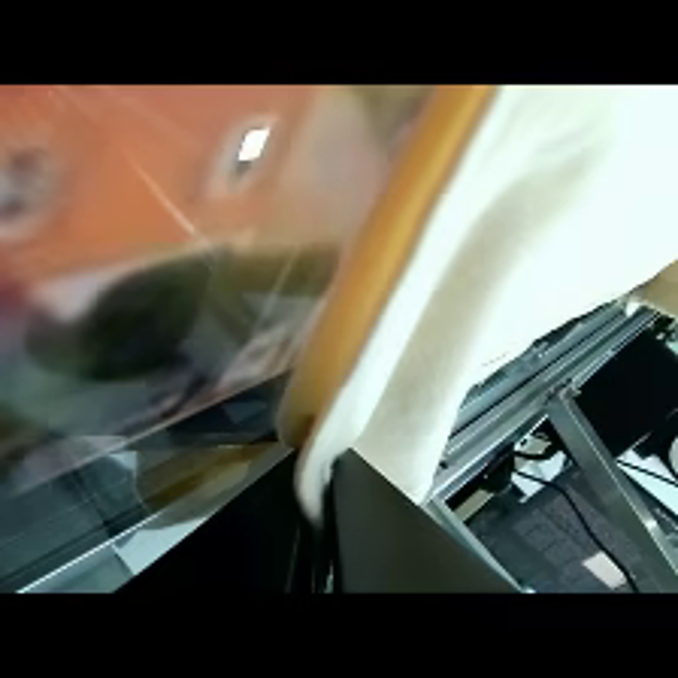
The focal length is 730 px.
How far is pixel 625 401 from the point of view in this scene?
25.95 inches

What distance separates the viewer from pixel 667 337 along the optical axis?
2.088 feet

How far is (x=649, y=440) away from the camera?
650 mm

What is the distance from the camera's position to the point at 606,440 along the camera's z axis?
67.8 cm
